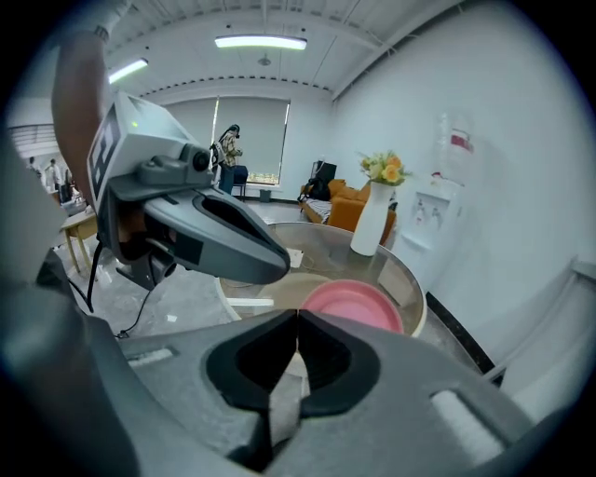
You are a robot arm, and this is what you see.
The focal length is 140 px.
The range from the camera to the spot at (345,149) is 94.8 in.
In camera coordinates, the spot at (371,175) has a depth of 15.2 in.
Seen from the camera, the spot at (201,254) lies at a depth of 2.9 in.
